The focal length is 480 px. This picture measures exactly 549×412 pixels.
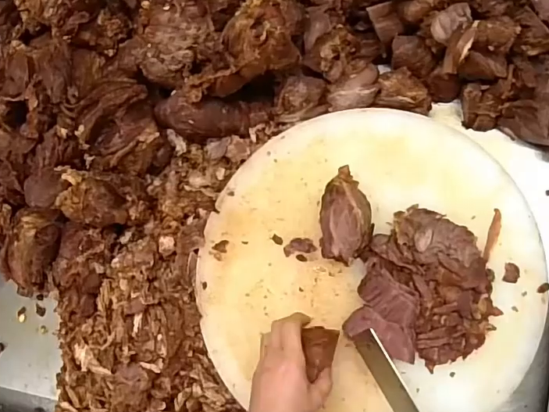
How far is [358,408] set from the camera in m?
0.529

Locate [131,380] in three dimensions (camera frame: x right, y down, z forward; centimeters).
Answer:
(-18.6, 21.6, 56.8)

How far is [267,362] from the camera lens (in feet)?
1.517

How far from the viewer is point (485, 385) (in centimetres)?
50.5

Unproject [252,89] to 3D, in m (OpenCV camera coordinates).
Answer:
(-0.030, -0.153, 0.620)

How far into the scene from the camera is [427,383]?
0.523 m

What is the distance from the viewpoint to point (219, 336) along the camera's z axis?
577 millimetres

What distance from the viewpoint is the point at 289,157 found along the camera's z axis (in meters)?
0.610

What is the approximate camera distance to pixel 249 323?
57.2 centimetres

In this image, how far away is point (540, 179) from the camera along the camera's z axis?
0.586 metres

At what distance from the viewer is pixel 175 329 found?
574 mm

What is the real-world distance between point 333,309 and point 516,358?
0.232 m

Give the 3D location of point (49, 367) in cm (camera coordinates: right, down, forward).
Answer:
(-34.6, 23.1, 64.4)

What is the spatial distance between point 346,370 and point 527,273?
9.94 inches
